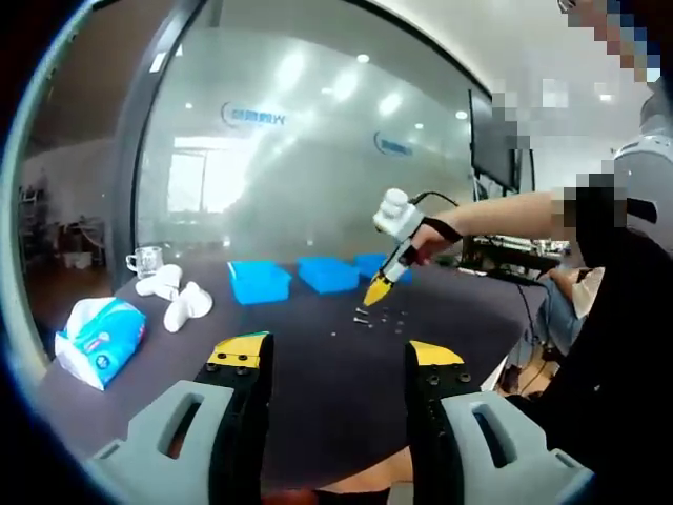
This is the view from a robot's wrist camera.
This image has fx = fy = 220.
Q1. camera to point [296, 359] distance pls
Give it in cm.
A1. 26.3 centimetres.

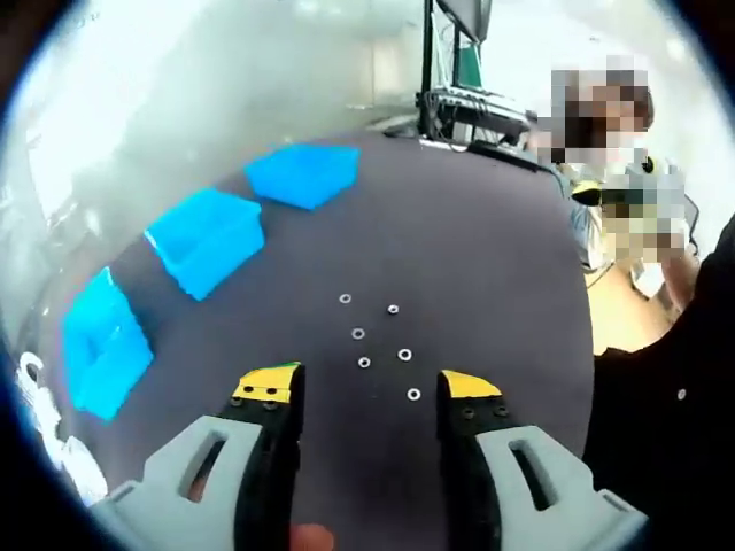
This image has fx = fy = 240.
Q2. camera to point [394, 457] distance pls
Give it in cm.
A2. 12.0 centimetres.

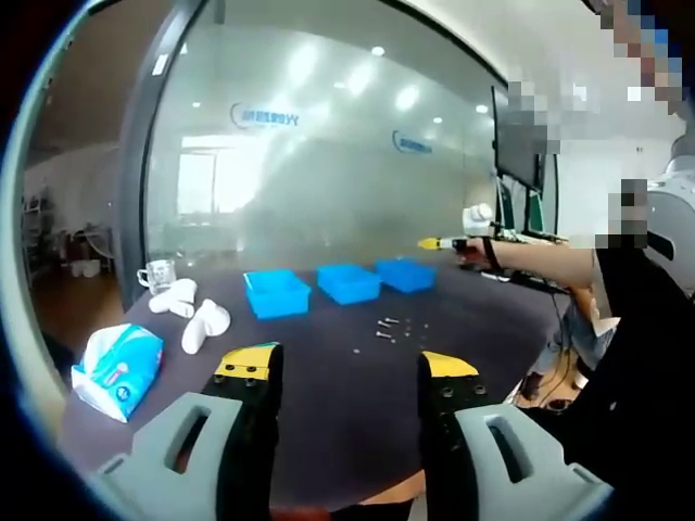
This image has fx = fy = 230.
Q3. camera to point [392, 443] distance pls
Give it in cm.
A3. 16.8 centimetres.

